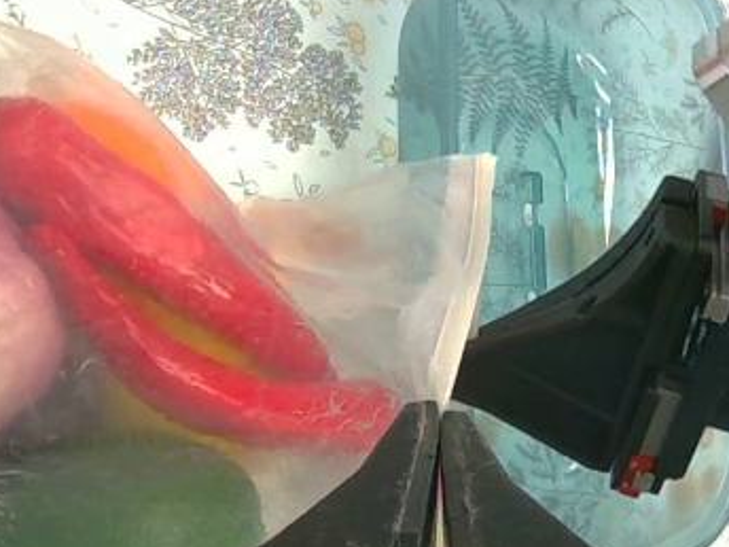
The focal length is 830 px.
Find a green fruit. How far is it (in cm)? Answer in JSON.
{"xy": [138, 499], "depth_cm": 23.3}
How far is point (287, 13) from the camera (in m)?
0.398
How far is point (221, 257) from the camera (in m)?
0.248
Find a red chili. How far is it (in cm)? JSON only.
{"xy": [30, 155], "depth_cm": 22.6}
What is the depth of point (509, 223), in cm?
49.9
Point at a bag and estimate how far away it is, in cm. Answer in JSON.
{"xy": [60, 353], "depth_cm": 23.1}
